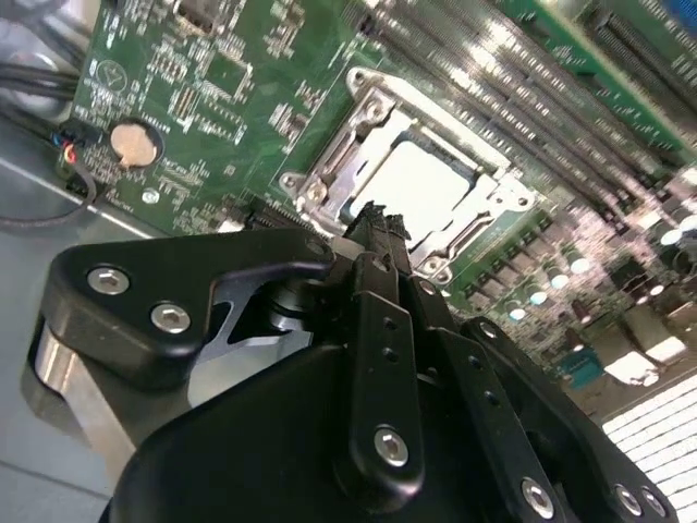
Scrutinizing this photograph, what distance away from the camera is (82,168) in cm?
18.5

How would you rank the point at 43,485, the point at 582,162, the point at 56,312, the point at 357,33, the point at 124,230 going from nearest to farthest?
the point at 56,312
the point at 43,485
the point at 357,33
the point at 582,162
the point at 124,230

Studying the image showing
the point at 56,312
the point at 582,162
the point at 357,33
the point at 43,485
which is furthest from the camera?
the point at 582,162

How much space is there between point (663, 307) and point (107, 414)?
253 mm

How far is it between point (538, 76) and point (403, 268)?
0.101 meters

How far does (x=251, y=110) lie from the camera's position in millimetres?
183

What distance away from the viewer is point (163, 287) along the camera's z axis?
0.076 metres

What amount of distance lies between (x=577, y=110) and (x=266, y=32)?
0.128 meters

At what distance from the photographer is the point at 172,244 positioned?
0.086 m

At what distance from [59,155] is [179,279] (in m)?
0.168

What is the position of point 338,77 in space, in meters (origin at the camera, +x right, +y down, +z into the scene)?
(-0.003, -0.073, 0.174)

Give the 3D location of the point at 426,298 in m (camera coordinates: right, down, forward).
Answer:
(0.022, 0.011, 0.119)

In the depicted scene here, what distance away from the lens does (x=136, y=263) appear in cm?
7.7

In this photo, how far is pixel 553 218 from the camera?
0.673 feet

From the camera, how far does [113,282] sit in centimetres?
7.1

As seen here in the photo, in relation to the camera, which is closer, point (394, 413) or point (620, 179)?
point (394, 413)

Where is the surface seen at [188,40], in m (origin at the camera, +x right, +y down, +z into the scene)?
(-0.062, -0.086, 0.169)

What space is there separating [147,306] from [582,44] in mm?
144

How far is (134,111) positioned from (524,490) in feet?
0.646

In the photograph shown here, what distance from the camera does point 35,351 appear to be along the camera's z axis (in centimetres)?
7.4

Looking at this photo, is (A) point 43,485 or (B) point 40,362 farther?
(A) point 43,485

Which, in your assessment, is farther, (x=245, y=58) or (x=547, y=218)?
(x=547, y=218)

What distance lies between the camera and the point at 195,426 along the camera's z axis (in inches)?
2.35
